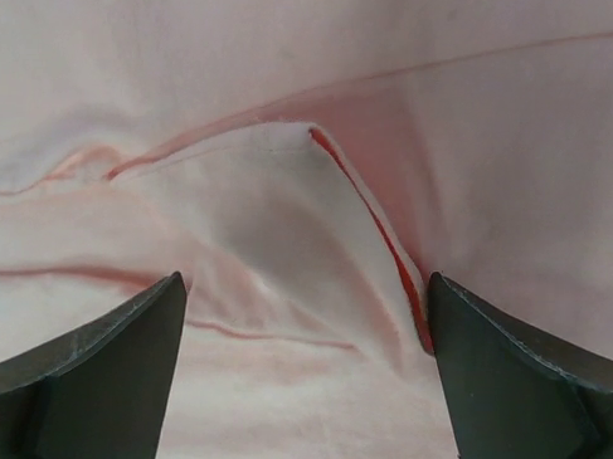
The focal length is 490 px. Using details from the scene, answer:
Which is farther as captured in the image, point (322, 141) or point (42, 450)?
point (322, 141)

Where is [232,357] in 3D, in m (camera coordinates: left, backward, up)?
(0.030, -0.204, -0.053)

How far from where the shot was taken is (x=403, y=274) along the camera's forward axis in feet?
0.516

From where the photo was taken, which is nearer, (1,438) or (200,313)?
(1,438)

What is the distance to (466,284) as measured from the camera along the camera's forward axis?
0.515 ft

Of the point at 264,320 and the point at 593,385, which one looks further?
the point at 264,320

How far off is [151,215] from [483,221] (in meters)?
0.121

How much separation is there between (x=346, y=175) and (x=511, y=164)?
0.048m

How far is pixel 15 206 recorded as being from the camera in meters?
0.215

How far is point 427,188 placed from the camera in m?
0.150

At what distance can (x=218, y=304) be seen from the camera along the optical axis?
0.191 m

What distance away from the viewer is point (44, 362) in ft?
0.281

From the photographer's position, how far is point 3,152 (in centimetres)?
20.5

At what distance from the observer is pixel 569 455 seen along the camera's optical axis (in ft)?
0.226

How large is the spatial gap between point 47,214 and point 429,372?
0.168m

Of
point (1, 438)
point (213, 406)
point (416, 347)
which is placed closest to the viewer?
point (1, 438)

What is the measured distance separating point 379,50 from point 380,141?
0.026 m

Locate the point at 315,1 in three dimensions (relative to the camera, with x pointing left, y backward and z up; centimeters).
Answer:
(-0.3, -14.1, 6.6)

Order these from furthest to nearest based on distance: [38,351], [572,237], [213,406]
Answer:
[213,406] > [572,237] > [38,351]

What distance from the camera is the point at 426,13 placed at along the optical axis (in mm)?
132

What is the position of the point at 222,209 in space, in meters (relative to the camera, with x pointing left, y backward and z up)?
(0.029, -0.172, 0.007)

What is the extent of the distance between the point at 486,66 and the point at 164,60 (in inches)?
4.04
